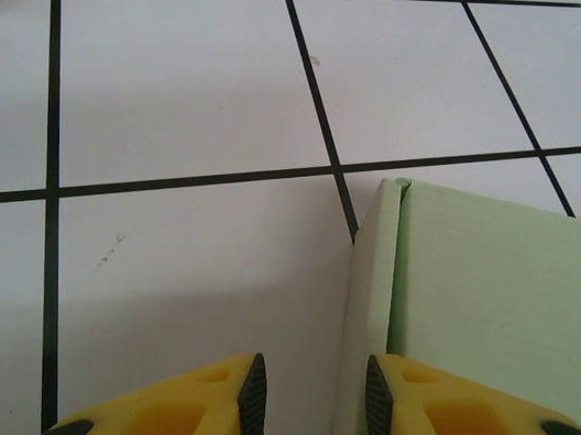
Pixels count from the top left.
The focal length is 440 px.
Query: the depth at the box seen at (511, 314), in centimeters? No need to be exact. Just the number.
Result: 11
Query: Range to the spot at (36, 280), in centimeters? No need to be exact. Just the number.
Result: 13
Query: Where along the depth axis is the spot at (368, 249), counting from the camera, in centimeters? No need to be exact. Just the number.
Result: 12
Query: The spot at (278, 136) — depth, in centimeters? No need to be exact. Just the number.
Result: 17
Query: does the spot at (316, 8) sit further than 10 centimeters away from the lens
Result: yep
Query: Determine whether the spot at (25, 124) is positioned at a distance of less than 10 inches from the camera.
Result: yep
